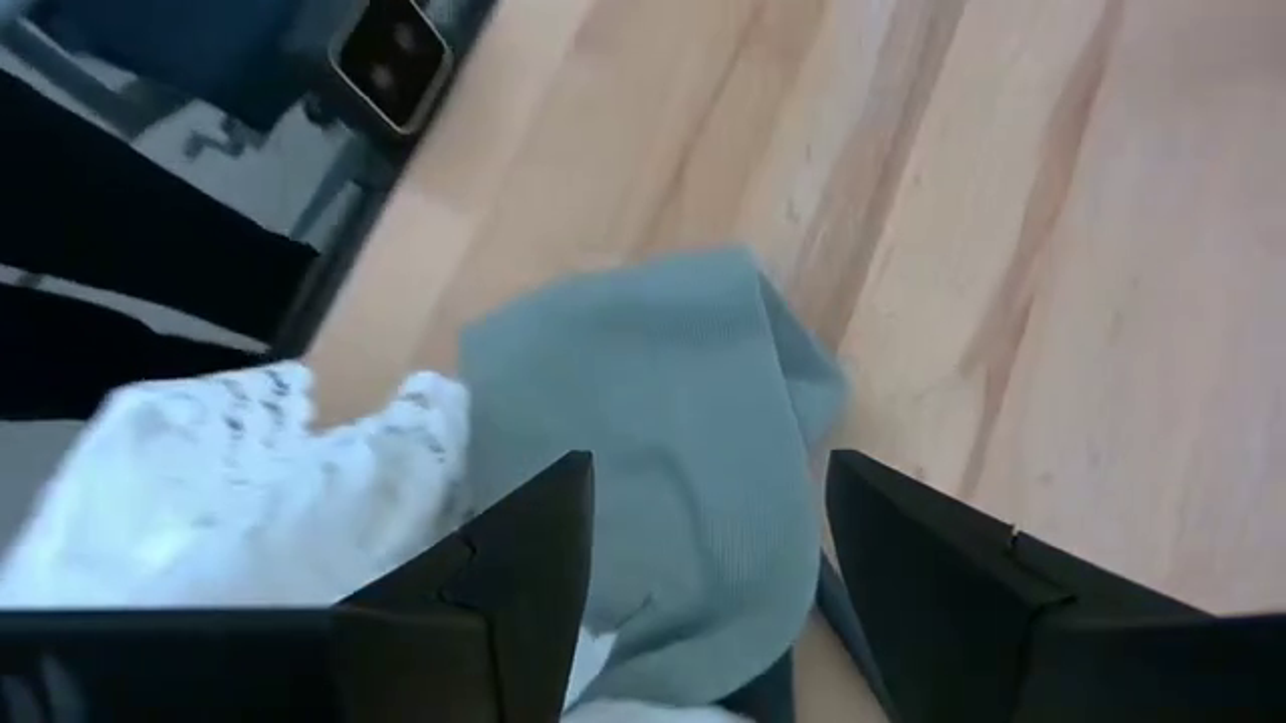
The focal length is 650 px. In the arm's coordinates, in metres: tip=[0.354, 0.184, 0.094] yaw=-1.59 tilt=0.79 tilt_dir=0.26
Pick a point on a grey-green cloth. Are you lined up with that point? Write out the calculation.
Grey-green cloth: pixel (664, 462)
Where the gripper would land if lowered straight down: (756, 529)
Gap right in the picture ≈ -0.023 m
Gap up in the picture ≈ 0.019 m
Picture right, in the arm's axes = (cos(yaw), sin(yaw)) = (cos(-1.59), sin(-1.59)) = (-0.019, -1.000)
Picture up, in the arm's axes = (-sin(yaw), cos(yaw)) = (1.000, -0.019)
Move = gap right × picture right + gap up × picture up = -0.023 × (-0.019, -1.000) + 0.019 × (1.000, -0.019) = (0.019, 0.023) m
New position = tip + move = (0.354, 0.184) + (0.019, 0.023) = (0.373, 0.207) m
Distance to move = √(0.019² + 0.023²) = 0.030 m
Lined up (within 0.02 m)? 0.030 ≥ 0.02, so no
